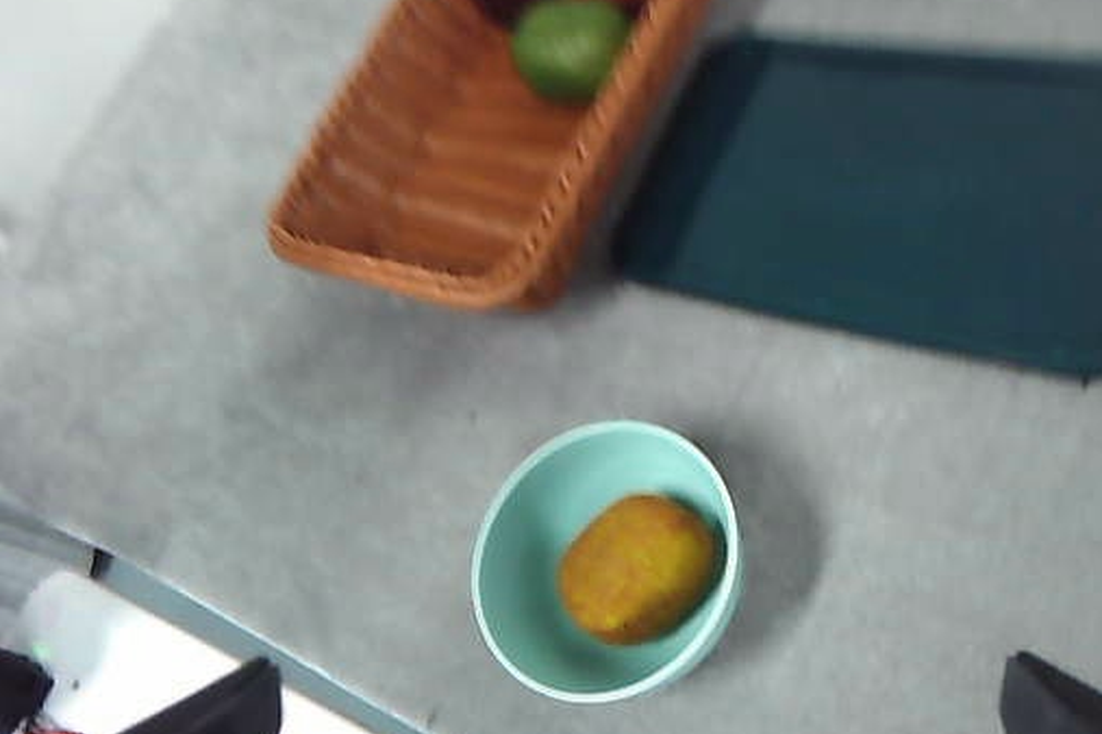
the golden oval fruit located at (640, 567) aperture needed (centimeters): 7.2
which nearer the basket located at (440, 181) vs the desk located at (950, 563): desk
sensor-to-tray located at (929, 194) distance (centimeters): 46.8
